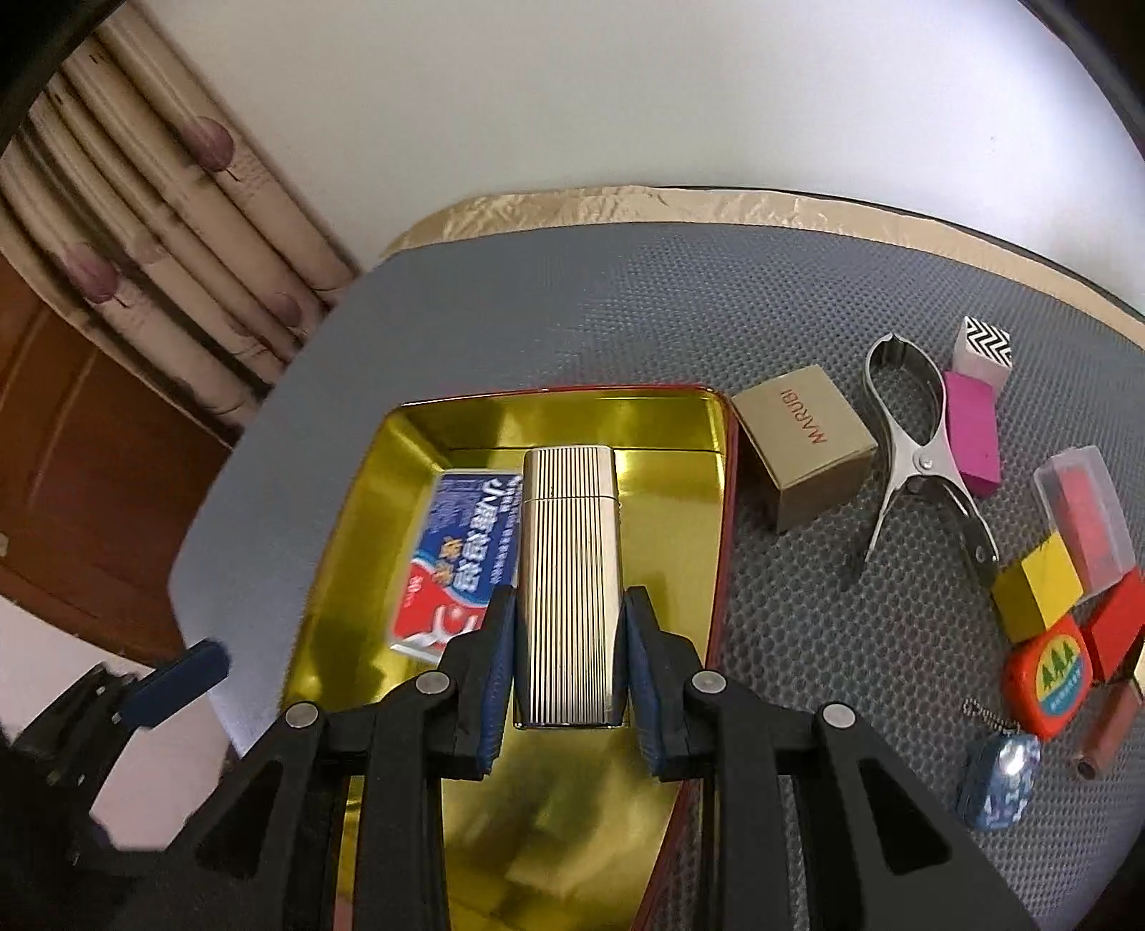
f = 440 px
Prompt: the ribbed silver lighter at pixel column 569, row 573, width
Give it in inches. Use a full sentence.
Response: A gripper closing on the ribbed silver lighter at pixel column 569, row 573 needs an opening of about 1.1 in.

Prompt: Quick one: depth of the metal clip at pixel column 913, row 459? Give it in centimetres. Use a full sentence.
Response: From the viewpoint of this photo, the metal clip at pixel column 913, row 459 is 13.9 cm away.

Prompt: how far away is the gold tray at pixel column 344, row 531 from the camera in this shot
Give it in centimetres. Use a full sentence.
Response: The gold tray at pixel column 344, row 531 sits 19.6 cm from the camera.

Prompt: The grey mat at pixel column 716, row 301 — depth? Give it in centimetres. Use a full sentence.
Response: From the viewpoint of this photo, the grey mat at pixel column 716, row 301 is 24.4 cm away.

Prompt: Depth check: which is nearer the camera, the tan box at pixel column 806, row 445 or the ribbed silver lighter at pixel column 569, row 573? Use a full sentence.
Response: Between the tan box at pixel column 806, row 445 and the ribbed silver lighter at pixel column 569, row 573, the one closer to the camera is the ribbed silver lighter.

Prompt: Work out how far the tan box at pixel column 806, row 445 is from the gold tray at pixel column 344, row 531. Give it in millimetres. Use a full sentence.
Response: The 3D distance between the tan box at pixel column 806, row 445 and the gold tray at pixel column 344, row 531 comes to 205 mm.

